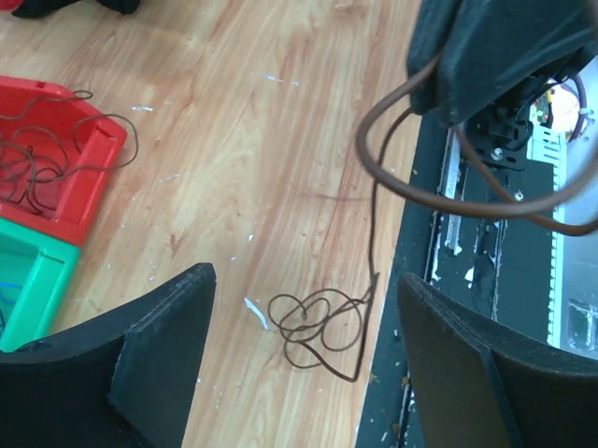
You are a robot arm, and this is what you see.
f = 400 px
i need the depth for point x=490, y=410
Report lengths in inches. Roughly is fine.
Somewhere near 3 in.
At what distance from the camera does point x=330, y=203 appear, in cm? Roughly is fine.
About 41 cm.
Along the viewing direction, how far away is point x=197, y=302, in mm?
128 mm from the camera.
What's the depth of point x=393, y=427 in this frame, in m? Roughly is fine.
Estimated at 0.34 m.
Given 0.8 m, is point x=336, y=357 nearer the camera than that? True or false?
True
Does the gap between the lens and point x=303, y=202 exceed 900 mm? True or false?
False
